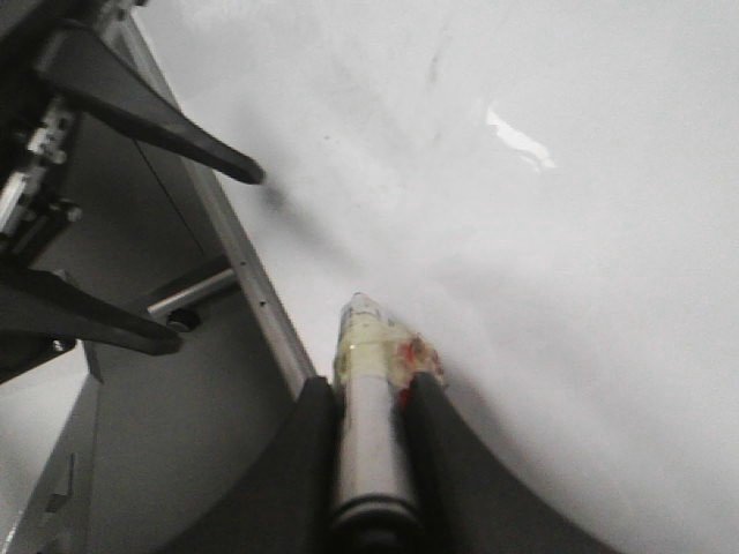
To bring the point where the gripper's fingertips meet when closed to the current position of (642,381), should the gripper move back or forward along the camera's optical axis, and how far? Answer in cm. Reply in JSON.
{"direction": "forward", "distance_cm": 6.3}

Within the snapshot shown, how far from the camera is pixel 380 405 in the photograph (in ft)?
0.334

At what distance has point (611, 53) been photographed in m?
0.193

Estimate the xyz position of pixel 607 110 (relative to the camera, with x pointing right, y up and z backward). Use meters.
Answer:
(0.079, 0.052, -0.192)

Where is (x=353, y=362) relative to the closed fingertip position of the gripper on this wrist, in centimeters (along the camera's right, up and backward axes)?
(-0.5, 1.1, -0.2)

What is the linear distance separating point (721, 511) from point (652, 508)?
1.9 cm

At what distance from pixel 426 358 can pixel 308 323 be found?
9.1 centimetres

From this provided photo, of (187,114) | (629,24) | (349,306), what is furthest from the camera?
(187,114)

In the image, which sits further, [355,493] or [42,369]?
[42,369]

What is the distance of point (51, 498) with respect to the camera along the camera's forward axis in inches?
18.29

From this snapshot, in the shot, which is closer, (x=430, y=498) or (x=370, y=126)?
(x=430, y=498)

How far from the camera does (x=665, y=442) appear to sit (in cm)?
17.4

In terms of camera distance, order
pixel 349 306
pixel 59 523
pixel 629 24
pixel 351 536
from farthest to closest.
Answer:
pixel 59 523 > pixel 349 306 > pixel 629 24 > pixel 351 536

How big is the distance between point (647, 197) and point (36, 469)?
1.560 ft

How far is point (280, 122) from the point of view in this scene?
0.332 m

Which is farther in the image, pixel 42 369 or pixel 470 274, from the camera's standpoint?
pixel 42 369

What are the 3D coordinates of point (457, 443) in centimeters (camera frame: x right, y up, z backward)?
(1.3, -2.7, -8.5)

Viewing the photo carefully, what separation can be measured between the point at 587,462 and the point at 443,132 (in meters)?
0.139

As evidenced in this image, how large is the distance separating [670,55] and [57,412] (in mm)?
471

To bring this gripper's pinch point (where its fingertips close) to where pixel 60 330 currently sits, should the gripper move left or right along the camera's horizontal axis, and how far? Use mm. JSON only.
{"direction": "left", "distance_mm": 107}

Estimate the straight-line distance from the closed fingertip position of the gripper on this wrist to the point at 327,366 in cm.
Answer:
16.8

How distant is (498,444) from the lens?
0.215m

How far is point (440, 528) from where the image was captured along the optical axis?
72mm

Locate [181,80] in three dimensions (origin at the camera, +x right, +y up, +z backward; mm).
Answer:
(-143, 137, -423)

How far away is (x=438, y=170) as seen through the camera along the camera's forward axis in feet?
0.796

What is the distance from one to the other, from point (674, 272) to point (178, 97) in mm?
366

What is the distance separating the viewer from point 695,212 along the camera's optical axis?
171mm
